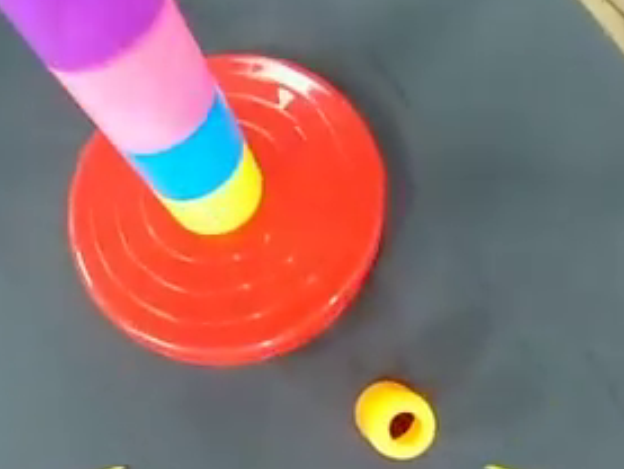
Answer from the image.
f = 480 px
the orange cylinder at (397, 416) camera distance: 19.1 cm
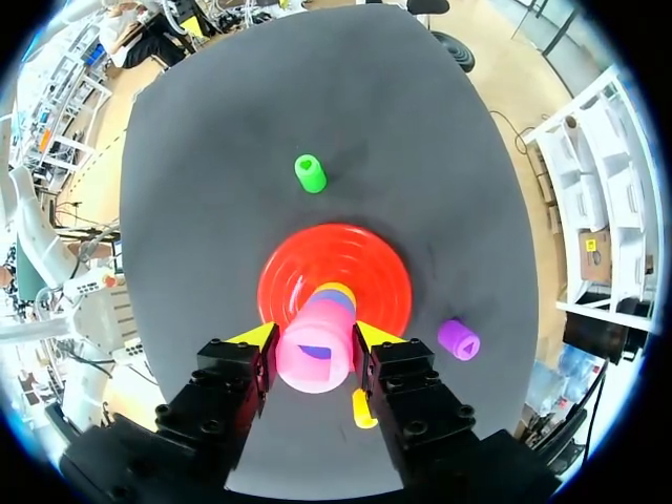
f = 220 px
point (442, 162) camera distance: 23.5 cm
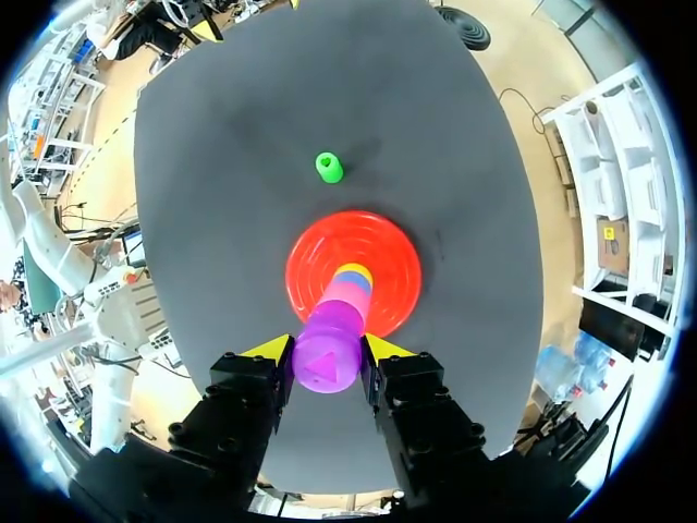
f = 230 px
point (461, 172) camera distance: 26.1 cm
